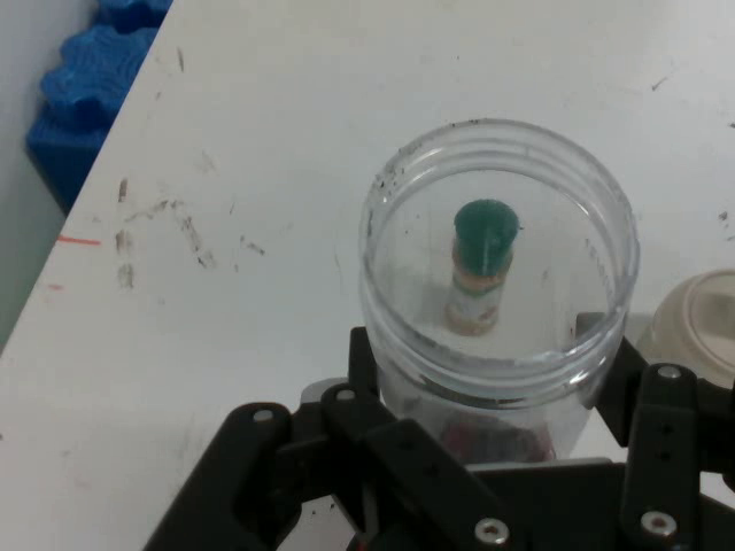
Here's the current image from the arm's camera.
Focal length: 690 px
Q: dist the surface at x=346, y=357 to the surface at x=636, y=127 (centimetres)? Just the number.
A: 30.9
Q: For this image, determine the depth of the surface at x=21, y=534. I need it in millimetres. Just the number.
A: 397
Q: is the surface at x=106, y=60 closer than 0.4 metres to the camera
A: Nope.
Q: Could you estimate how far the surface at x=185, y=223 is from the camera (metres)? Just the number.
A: 0.514
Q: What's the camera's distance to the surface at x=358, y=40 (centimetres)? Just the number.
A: 62.7
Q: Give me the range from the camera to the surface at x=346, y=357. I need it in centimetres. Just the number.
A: 45.3
